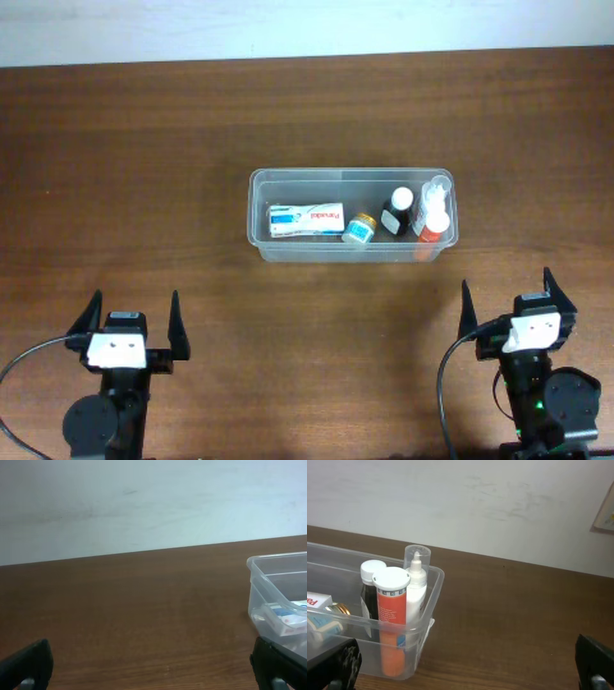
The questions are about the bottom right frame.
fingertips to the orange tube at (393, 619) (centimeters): 12.7
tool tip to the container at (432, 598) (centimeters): 15.9
